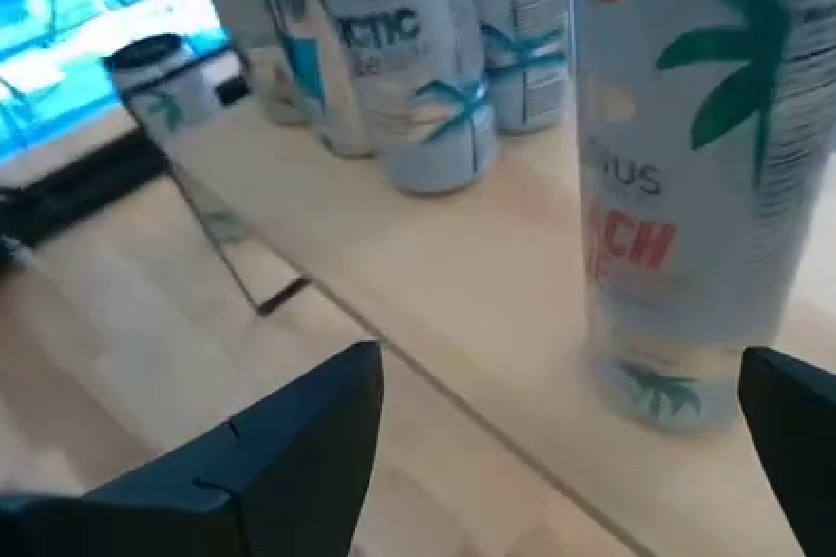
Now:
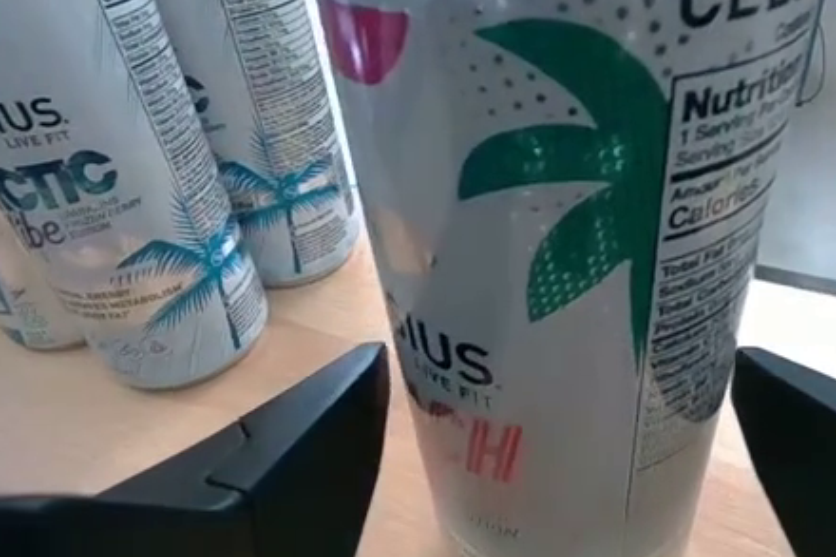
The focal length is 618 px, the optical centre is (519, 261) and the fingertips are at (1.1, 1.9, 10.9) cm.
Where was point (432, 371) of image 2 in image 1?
[617, 188]
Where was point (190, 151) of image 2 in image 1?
[466, 13]
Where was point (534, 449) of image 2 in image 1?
[680, 244]
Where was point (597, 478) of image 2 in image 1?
[720, 261]
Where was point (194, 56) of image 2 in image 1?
out of view
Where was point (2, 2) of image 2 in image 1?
out of view
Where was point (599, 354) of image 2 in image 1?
[731, 176]
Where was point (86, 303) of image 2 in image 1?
[383, 121]
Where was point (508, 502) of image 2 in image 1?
[654, 285]
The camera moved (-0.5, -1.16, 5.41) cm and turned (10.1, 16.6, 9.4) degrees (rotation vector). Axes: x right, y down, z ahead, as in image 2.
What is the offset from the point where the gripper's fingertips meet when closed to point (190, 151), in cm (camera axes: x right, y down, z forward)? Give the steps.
In image 1: (466, 13)
Lens distortion: small
Corrected for the turn = (466, 13) rotated by (-10.1, -16.6, -9.4) degrees = (251, 146)
Disparity in x = 251 - 190 = 61 px
Pixels from centre = 251 - 519 = -268 px
Depth = (focal length * move right - pixels from centre * move ahead) / disparity = (618 * (-0.5) - (-268) * 5.41) / 61 = (-309 - (-1449.88)) / 61 = 1140.88 / 61 = 18.7 cm
Right of the camera = (x - centre x) * depth / focal length = (190 - 519) * 18.7 / 618 = -10.0 cm
Down from the camera = (y - centre y) * depth / focal length = (151 - 261) * 18.7 / 618 = -3.3 cm
From the fingertips = (right, down, depth) - fingertips = (-10.0, -3.3, 18.7) - (1.1, 1.9, 10.9) = (-11.1, -5.2, 7.8) cm
Would closing now pinch that exact spot? no
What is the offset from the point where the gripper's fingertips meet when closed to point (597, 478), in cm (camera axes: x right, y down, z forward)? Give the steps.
In image 1: (720, 261)
Lens distortion: small
Corrected for the turn = (720, 261) rotated by (-10.1, -16.6, -9.4) degrees = (542, 351)
Disparity in y = 351 - 478 = -127 px
Pixels from centre = 351 - 261 = 90 px
Depth = (focal length * move down - pixels from centre * move ahead) / disparity = (618 * (-1.16) - 90 * 5.41) / (-127) = (-716.88 - 486.9) / (-127) = -1203.78 / (-127) = 9.5 cm
Right of the camera = (x - centre x) * depth / focal length = (597 - 519) * 9.5 / 618 = 1.2 cm
Down from the camera = (y - centre y) * depth / focal length = (478 - 261) * 9.5 / 618 = 3.3 cm
From the fingertips = (right, down, depth) - fingertips = (1.2, 3.3, 9.5) - (1.1, 1.9, 10.9) = (0.1, 1.4, -1.4) cm
Would closing now pinch that exact spot? yes
